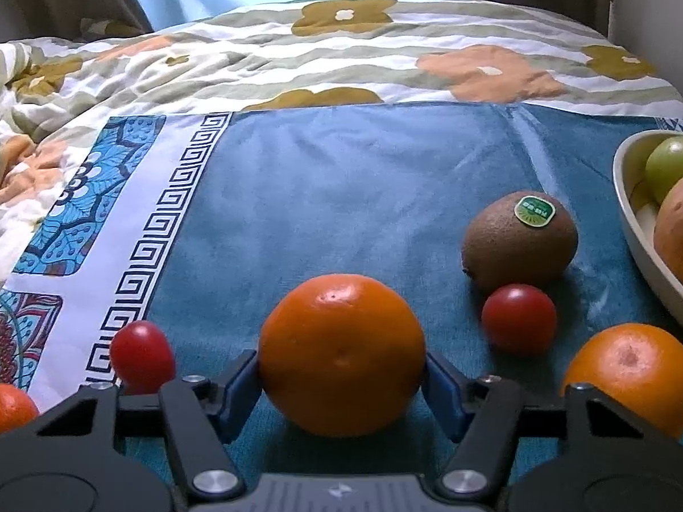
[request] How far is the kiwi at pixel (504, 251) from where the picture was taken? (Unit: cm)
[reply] About 18.3 cm.
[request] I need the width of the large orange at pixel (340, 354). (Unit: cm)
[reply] About 5.2 cm.
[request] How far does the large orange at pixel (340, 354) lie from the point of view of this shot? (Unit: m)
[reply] About 0.119 m.
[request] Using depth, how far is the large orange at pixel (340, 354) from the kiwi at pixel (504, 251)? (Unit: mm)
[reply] About 104 mm.
